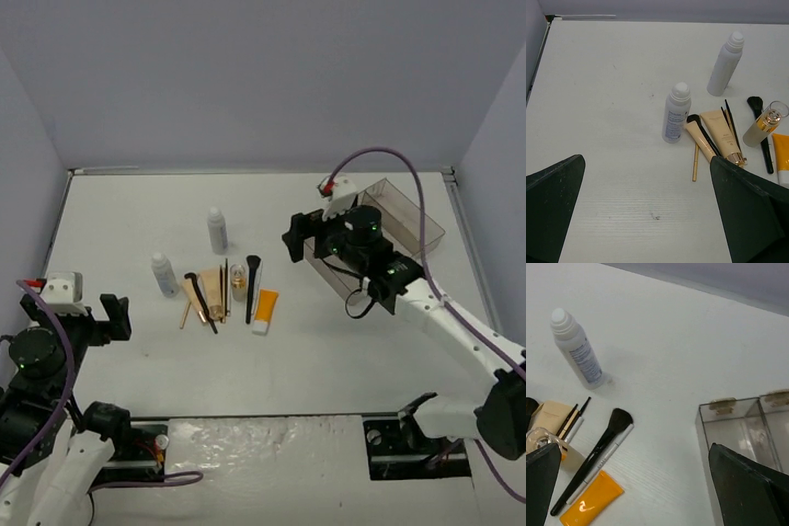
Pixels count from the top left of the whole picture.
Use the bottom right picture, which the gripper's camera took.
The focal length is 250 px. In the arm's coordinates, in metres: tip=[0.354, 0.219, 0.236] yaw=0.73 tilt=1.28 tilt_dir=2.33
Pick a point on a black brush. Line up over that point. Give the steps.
Black brush: pixel (594, 454)
Spot straight below the gripper: (655, 493)
Error right in the image: about -0.092 m
Error up in the image: about 0.059 m
Image right, in the arm's axes = (cos(yaw), sin(yaw)) = (cos(0.73), sin(0.73)) = (0.745, 0.667)
Image up, in the arm's axes = (-sin(yaw), cos(yaw)) = (-0.667, 0.745)
Move = error right * image right + error up * image up = -0.092 * (0.745, 0.667) + 0.059 * (-0.667, 0.745) = (-0.108, -0.017) m
Goal = tip + move = (0.354, 0.219) + (-0.108, -0.017) = (0.246, 0.202) m
Distance to move = sqrt((-0.108)^2 + (-0.017)^2) = 0.109 m
Lined up to begin with (within 0.02 m)? 0.109 >= 0.02, so no
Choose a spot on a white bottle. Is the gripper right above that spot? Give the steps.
White bottle: pixel (577, 348)
Spot straight below the gripper: (655, 493)
Error right in the image: about -0.093 m
Error up in the image: about 0.178 m
Image right, in the arm's axes = (cos(yaw), sin(yaw)) = (cos(0.73), sin(0.73)) = (0.745, 0.667)
Image up, in the arm's axes = (-sin(yaw), cos(yaw)) = (-0.667, 0.745)
Move = error right * image right + error up * image up = -0.093 * (0.745, 0.667) + 0.178 * (-0.667, 0.745) = (-0.188, 0.071) m
Goal = tip + move = (0.354, 0.219) + (-0.188, 0.071) = (0.166, 0.290) m
Distance to move = sqrt((-0.188)^2 + 0.071^2) = 0.201 m
Lined up (within 0.02 m)? 0.201 >= 0.02, so no
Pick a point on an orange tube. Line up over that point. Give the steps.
Orange tube: pixel (591, 501)
Spot straight below the gripper: (655, 493)
Error right in the image: about -0.090 m
Error up in the image: about -0.009 m
Image right, in the arm's axes = (cos(yaw), sin(yaw)) = (cos(0.73), sin(0.73)) = (0.745, 0.667)
Image up, in the arm's axes = (-sin(yaw), cos(yaw)) = (-0.667, 0.745)
Move = error right * image right + error up * image up = -0.090 * (0.745, 0.667) + (-0.009) * (-0.667, 0.745) = (-0.061, -0.067) m
Goal = tip + move = (0.354, 0.219) + (-0.061, -0.067) = (0.293, 0.152) m
Distance to move = sqrt((-0.061)^2 + (-0.067)^2) = 0.091 m
Lined up to begin with (within 0.02 m)? 0.091 >= 0.02, so no
